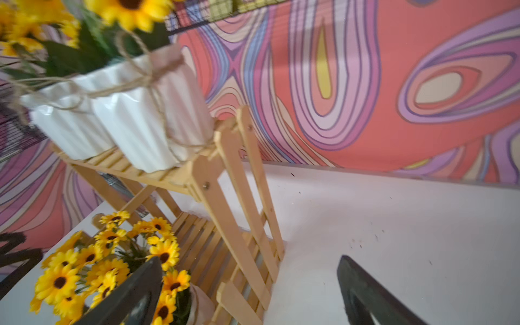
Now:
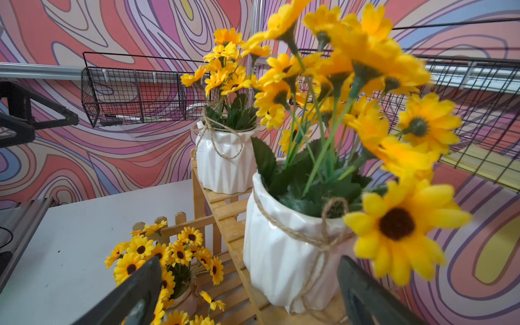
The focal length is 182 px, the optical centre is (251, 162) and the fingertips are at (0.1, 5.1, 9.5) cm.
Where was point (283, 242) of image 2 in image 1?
[121, 101]
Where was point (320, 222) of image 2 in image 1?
[127, 61]
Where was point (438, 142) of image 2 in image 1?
out of view
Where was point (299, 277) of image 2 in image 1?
[155, 122]
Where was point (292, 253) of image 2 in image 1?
[131, 104]
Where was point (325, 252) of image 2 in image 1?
[152, 86]
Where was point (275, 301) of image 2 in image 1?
[165, 164]
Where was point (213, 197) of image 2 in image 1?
[97, 160]
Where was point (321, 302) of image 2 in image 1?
[193, 136]
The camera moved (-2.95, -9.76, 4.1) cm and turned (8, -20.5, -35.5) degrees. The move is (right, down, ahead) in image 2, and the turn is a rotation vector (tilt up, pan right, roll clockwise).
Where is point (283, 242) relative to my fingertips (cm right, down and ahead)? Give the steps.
Match in image 1: (121, 101)
Lens distortion: small
Without the rotation = (121, 101) rotated by (-8, 20.5, 35.5) degrees = (242, 98)
Disparity in y = 98 - 242 = -144 px
Pixels from centre = 98 - 162 = -64 px
Depth = (focal length × move down - pixels from centre × move ahead) / disparity = (182 × (-9.76) - (-64) × 4.1) / (-144) = (-1776.32 - (-262.4)) / (-144) = -1513.92 / (-144) = 10.5 cm
Right of the camera ≈ 1.9 cm
Down from the camera ≈ 4.4 cm
Offset = (right, down, depth) - fingertips = (1.9, 4.4, 10.5) - (0.1, 5.1, 9.5) = (1.8, -0.7, 1.0) cm
Would the fingertips close on that exact spot? maybe
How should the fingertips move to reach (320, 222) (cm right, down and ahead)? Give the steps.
Match in image 1: (127, 61)
Lens distortion: small
Without the rotation = (127, 61) rotated by (-8, 20.5, 35.5) degrees = (266, 73)
Disparity in y = 73 - 222 = -149 px
Pixels from centre = 73 - 162 = -89 px
Depth = (focal length × move down - pixels from centre × move ahead) / disparity = (182 × (-9.76) - (-89) × 4.1) / (-149) = (-1776.32 - (-364.9)) / (-149) = -1411.42 / (-149) = 9.5 cm
Right of the camera ≈ 3.6 cm
Down from the camera ≈ 2.9 cm
Offset = (right, down, depth) - fingertips = (3.6, 2.9, 9.5) - (0.1, 5.1, 9.5) = (3.5, -2.2, 0.0) cm
Would the fingertips close on that exact spot? no
